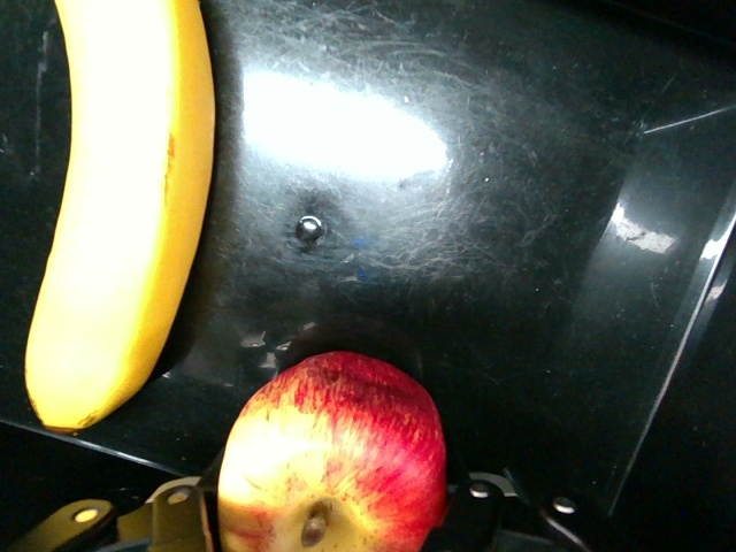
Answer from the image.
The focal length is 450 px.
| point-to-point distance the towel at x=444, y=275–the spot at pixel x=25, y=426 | not found |
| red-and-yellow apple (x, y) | x=334, y=460 |
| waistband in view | false |
